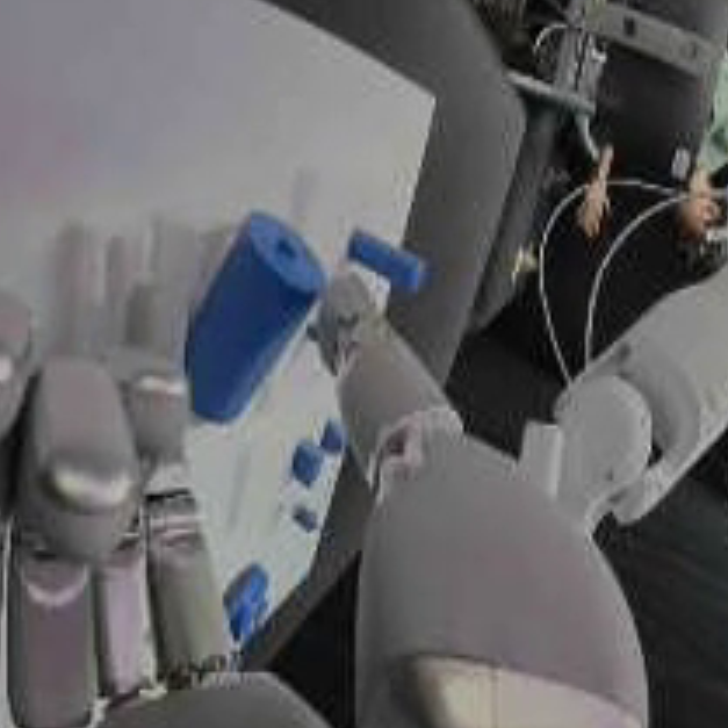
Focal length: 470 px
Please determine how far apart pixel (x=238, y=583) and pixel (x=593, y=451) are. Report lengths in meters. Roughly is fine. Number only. 0.29
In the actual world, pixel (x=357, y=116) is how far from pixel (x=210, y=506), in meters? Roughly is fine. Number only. 0.18
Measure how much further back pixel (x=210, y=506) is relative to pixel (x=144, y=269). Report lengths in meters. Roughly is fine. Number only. 0.09
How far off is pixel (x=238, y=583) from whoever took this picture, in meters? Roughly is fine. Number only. 0.31
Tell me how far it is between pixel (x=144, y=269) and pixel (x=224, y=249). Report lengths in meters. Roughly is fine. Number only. 0.04
